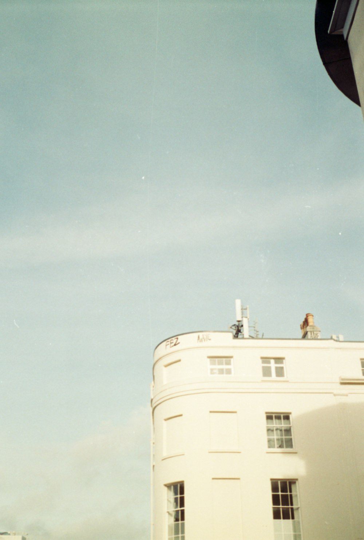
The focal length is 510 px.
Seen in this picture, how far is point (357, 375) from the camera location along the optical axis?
3148 cm

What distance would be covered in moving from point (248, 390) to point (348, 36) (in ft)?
74.3

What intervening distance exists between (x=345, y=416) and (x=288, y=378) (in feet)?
12.8

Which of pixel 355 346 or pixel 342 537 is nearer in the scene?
pixel 342 537

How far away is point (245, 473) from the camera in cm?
2816

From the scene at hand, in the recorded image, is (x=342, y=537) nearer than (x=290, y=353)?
Yes

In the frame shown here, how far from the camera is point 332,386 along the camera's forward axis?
102ft

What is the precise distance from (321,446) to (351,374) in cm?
500

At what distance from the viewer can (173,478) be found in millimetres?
28719

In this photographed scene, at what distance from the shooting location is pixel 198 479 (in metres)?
27.9

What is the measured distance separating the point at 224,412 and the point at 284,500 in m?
5.62

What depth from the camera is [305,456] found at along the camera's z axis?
2891 cm

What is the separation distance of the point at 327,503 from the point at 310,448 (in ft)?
9.46

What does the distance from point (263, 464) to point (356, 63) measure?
23120 mm

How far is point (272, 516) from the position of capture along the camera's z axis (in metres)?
27.3

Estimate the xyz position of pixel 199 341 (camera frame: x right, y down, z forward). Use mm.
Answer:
(1073, 4448, 31875)

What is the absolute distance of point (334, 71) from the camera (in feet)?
44.5

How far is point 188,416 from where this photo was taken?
29.8 m

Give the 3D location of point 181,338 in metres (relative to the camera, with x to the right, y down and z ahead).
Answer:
(-0.01, 4.31, 32.38)

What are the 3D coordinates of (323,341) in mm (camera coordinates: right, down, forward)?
(8961, 4521, 32562)
